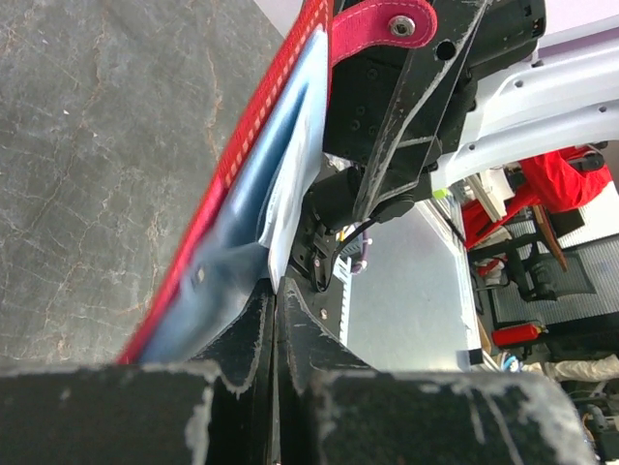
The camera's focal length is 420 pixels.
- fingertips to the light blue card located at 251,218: 33 millimeters.
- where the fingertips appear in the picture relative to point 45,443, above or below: Above.
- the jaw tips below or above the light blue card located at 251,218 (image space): Below.
